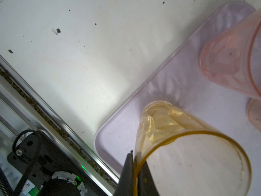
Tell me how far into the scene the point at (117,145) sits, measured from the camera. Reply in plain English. Roughly 17.8 centimetres.
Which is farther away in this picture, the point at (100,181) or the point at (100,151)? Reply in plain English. The point at (100,181) is farther.
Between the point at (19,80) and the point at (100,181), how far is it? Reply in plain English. I'd say 20.2 centimetres.
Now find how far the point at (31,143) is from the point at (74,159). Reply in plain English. Somewhere around 6.6 centimetres.
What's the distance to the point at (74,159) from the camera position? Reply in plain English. 19.3 centimetres.
